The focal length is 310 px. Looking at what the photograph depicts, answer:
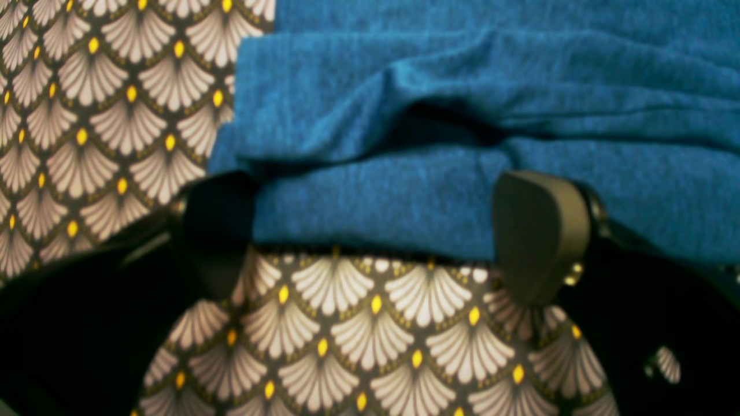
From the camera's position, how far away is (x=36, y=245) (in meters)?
0.141

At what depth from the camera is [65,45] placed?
13.9cm

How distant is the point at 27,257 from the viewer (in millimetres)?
141

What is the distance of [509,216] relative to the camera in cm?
8.7

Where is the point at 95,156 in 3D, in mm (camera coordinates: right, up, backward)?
(-125, 25, -138)

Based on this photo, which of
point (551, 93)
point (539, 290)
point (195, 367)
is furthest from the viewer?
point (195, 367)

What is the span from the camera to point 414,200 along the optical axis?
4.57 inches

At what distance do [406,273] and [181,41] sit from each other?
5.43 inches

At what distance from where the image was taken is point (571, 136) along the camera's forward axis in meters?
0.101

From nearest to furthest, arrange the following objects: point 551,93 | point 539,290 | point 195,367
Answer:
point 539,290 → point 551,93 → point 195,367

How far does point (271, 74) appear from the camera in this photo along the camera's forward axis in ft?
0.397

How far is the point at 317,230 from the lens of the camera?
12.0 centimetres

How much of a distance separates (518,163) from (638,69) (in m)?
0.067

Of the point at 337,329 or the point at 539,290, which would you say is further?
the point at 337,329

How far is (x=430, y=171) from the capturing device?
0.114 meters

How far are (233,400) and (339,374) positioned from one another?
4.8 cm

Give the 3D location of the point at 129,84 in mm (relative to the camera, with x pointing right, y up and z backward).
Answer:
(-109, 56, -137)

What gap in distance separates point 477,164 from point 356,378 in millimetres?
96

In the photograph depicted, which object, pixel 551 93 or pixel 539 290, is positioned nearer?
pixel 539 290

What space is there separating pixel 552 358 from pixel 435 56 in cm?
12.1

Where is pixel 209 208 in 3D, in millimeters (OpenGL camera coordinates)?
(-42, 1, -78)
